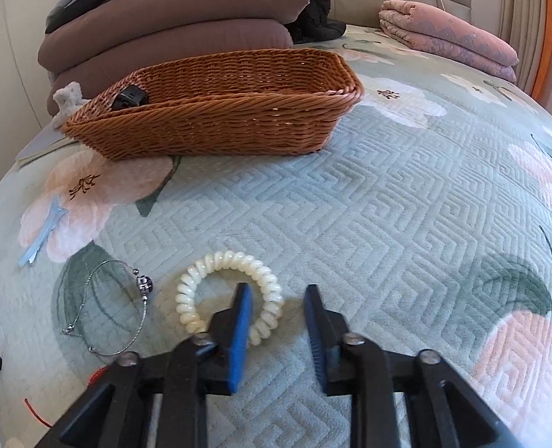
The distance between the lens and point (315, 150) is 213 mm.
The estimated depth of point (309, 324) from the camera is 104 mm.
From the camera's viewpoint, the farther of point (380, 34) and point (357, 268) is point (380, 34).
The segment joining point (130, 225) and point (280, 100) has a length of 139 mm.
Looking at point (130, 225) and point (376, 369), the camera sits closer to point (376, 369).
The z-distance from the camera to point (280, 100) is 150 mm.
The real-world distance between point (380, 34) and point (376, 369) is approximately 1389 mm.
